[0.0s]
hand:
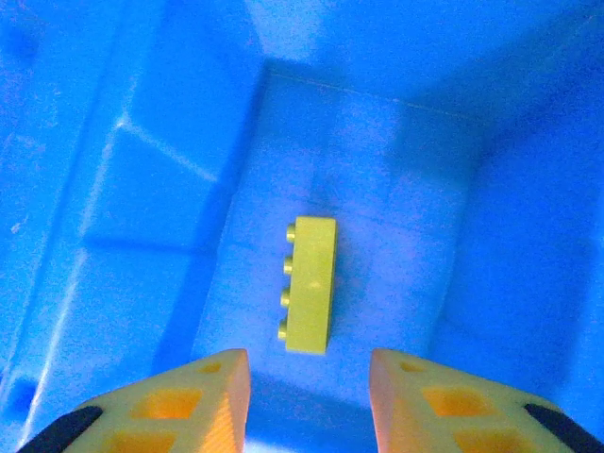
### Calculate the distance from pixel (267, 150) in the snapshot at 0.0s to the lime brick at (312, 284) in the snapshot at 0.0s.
The distance separating pixel (267, 150) in the snapshot at 0.0s and the lime brick at (312, 284) in the snapshot at 0.0s is roughly 3.3 inches.

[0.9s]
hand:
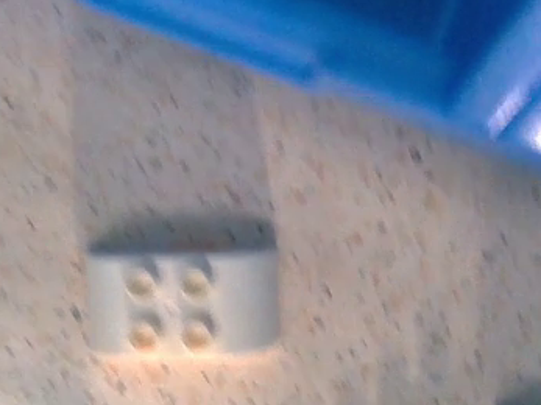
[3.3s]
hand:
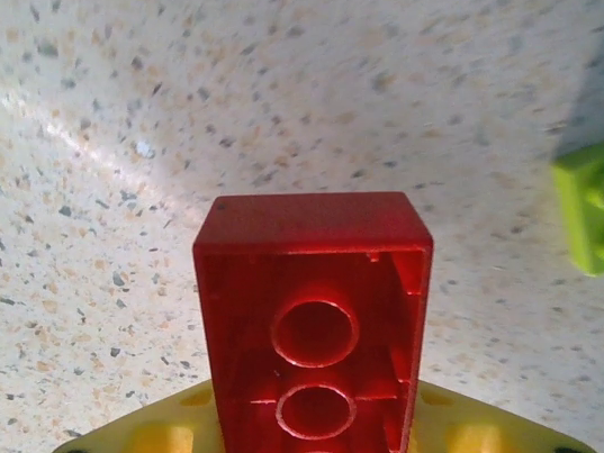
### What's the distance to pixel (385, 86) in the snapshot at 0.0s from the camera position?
The camera sees pixel (385, 86) in the snapshot at 0.0s at a depth of 7.5 inches.

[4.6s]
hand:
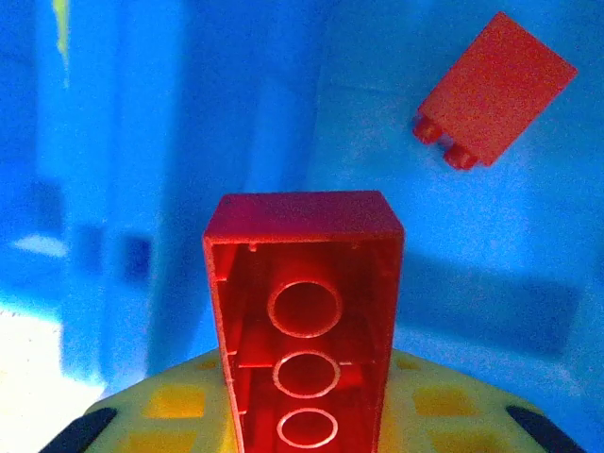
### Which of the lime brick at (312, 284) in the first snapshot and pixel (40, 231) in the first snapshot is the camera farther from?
Seen from the camera, of the lime brick at (312, 284) in the first snapshot and pixel (40, 231) in the first snapshot the further one is the lime brick at (312, 284) in the first snapshot.

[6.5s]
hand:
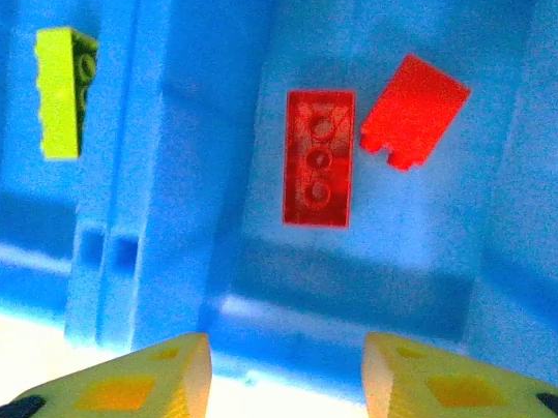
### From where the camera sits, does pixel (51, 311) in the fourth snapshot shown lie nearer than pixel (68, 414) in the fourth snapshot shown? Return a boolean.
true

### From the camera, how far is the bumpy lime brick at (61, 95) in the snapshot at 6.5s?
From where the picture was taken, the bumpy lime brick at (61, 95) in the snapshot at 6.5s is about 7.8 inches away.

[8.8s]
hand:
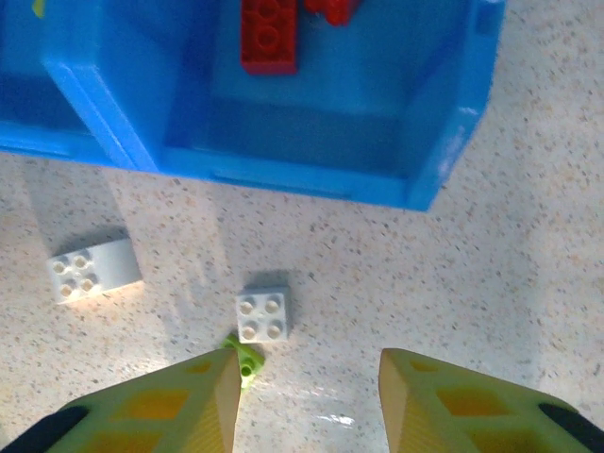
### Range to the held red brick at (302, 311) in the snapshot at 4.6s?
The camera is separated from the held red brick at (302, 311) in the snapshot at 4.6s by 2.8 inches.

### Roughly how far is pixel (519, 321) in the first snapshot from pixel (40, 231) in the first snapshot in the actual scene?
As the crow flies, pixel (519, 321) in the first snapshot to pixel (40, 231) in the first snapshot is 5.9 inches.

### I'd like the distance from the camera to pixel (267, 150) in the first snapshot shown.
The camera is separated from pixel (267, 150) in the first snapshot shown by 8.3 inches.

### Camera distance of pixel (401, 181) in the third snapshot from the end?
From the lens, pixel (401, 181) in the third snapshot from the end is about 6.4 inches away.

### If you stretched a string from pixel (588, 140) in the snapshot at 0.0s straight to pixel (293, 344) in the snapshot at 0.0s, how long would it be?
A string stretched from pixel (588, 140) in the snapshot at 0.0s to pixel (293, 344) in the snapshot at 0.0s would measure 5.4 inches.

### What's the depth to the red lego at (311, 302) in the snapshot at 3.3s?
The red lego at (311, 302) in the snapshot at 3.3s lies at roughly 2.7 inches from the camera.

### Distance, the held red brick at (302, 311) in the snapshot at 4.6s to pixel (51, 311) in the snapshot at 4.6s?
From the held red brick at (302, 311) in the snapshot at 4.6s to pixel (51, 311) in the snapshot at 4.6s it is 5.3 inches.

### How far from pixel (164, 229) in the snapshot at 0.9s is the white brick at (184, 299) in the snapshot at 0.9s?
Taking depth into account, the white brick at (184, 299) in the snapshot at 0.9s and pixel (164, 229) in the snapshot at 0.9s are 1.2 inches apart.

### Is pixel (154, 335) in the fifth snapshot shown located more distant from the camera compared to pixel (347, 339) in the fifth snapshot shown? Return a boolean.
false

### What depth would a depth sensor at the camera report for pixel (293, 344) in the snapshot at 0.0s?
The image puts pixel (293, 344) in the snapshot at 0.0s at a depth of 6.9 inches.

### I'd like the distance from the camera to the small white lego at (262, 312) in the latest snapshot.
The image puts the small white lego at (262, 312) in the latest snapshot at a depth of 9.2 inches.

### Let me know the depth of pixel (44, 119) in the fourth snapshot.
The scene depth at pixel (44, 119) in the fourth snapshot is 7.7 inches.

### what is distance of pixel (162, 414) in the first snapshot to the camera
In camera coordinates, pixel (162, 414) in the first snapshot has a depth of 2.8 inches.

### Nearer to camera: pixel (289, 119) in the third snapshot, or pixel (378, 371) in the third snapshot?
For pixel (289, 119) in the third snapshot versus pixel (378, 371) in the third snapshot, closer to the camera is pixel (378, 371) in the third snapshot.

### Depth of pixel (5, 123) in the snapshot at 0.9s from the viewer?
In camera coordinates, pixel (5, 123) in the snapshot at 0.9s has a depth of 7.9 inches.

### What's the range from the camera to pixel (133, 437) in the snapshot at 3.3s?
Pixel (133, 437) in the snapshot at 3.3s lies at roughly 2.6 inches from the camera.

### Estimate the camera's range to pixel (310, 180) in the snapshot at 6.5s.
The estimated depth of pixel (310, 180) in the snapshot at 6.5s from the camera is 7.7 inches.

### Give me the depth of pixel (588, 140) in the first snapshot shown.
The camera sees pixel (588, 140) in the first snapshot shown at a depth of 4.3 inches.

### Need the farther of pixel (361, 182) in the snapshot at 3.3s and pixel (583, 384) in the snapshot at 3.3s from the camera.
When pixel (361, 182) in the snapshot at 3.3s and pixel (583, 384) in the snapshot at 3.3s are compared by camera distance, the farther is pixel (583, 384) in the snapshot at 3.3s.

